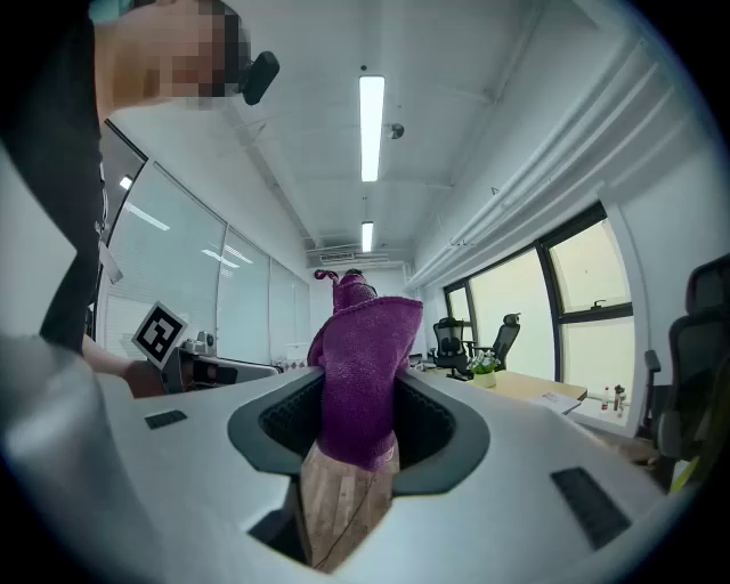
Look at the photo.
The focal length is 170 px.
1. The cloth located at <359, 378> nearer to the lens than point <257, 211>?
yes
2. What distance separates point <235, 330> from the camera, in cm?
About 177.9 centimetres from the camera.
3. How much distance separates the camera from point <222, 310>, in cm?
The depth is 160.8 centimetres.
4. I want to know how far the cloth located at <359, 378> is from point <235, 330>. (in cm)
Just about 230.9 centimetres.
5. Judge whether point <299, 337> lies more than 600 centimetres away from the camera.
no
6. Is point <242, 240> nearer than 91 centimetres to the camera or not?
no
